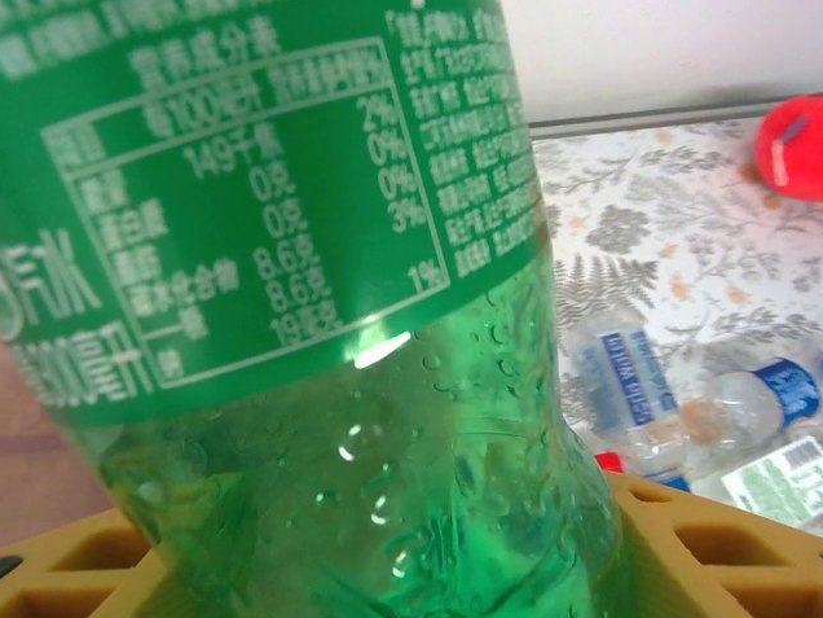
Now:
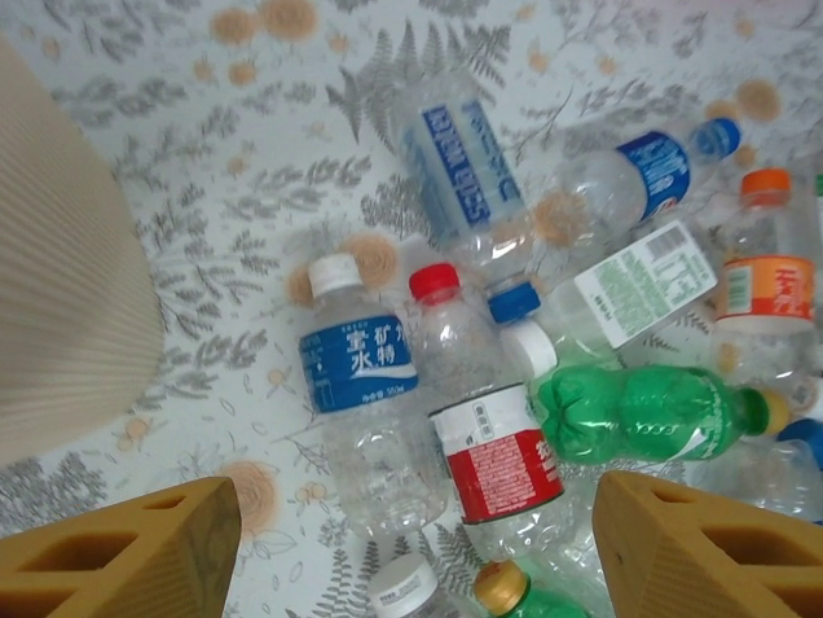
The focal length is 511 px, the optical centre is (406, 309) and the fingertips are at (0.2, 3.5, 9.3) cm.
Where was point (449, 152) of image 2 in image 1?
[622, 368]
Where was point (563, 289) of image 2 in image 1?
[711, 485]
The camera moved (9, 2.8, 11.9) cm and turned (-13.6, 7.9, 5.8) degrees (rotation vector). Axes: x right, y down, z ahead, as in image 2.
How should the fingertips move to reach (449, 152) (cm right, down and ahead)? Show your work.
In image 1: (622, 368)
Lens distortion: small
Without the rotation = (622, 368) rotated by (13.6, -7.9, -5.8) degrees = (542, 228)
Shift in x = 542 - 449 = 93 px
Pixels from centre = 542 - 406 = 136 px
Depth = (focal length * move right - pixels from centre * move ahead) / shift = (511 * 9 - 136 * 11.9) / 93 = (4599 - 1618.4) / 93 = 2980.6 / 93 = 32.0 cm
Right of the camera = (x - centre x) * depth / focal length = (449 - 406) * 32.0 / 511 = 2.7 cm
Down from the camera = (y - centre y) * depth / focal length = (152 - 309) * 32.0 / 511 = -9.8 cm
Offset = (right, down, depth) - fingertips = (2.7, -9.8, 32.0) - (0.2, 3.5, 9.3) = (2.5, -13.3, 22.7) cm
If I closed now, would that point be between the fingertips? no
